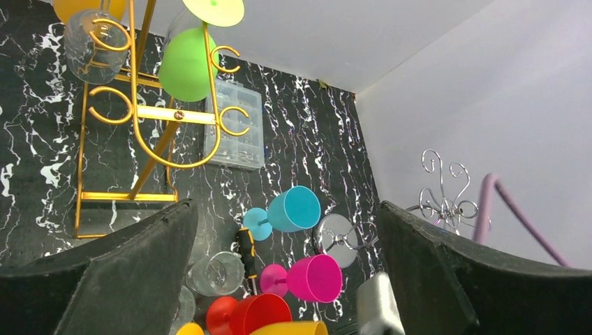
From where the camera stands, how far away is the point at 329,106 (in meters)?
0.989

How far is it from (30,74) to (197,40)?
0.347 m

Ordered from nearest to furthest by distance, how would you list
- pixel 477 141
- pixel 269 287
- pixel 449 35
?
pixel 269 287, pixel 477 141, pixel 449 35

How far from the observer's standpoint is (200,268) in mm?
495

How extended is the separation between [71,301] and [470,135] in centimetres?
91.3

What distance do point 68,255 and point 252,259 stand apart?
0.569m

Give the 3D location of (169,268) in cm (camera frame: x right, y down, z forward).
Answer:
(-4.7, 3.8, 11.6)

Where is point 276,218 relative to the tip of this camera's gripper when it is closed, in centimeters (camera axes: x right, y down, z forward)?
(-2.5, 7.3, 42.0)

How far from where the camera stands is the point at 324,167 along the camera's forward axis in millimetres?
876

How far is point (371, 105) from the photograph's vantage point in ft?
3.507

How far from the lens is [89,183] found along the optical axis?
514 mm

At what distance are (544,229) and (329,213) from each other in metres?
0.491

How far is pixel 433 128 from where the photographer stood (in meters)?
0.881

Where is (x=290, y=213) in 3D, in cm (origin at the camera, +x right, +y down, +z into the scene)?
(0.0, 8.7, 60.3)

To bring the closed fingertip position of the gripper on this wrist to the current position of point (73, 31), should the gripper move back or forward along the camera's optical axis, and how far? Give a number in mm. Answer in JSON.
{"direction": "forward", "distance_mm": 202}

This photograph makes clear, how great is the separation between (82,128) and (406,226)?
589mm

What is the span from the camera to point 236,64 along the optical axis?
2.659 ft

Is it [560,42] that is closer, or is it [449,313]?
[449,313]

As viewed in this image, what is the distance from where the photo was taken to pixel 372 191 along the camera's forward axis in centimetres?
97.5

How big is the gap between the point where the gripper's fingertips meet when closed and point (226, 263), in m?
0.407

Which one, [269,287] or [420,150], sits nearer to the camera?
[269,287]

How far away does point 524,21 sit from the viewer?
70.9 cm

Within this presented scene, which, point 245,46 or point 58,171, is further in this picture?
point 245,46

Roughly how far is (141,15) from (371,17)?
1.793ft

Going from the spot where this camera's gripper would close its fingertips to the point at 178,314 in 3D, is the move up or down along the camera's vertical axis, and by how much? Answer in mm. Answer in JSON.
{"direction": "down", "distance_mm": 199}

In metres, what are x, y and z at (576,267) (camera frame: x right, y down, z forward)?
(0.601, 0.204, 0.626)

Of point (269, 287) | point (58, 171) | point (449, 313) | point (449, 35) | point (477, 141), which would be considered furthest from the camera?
point (449, 35)
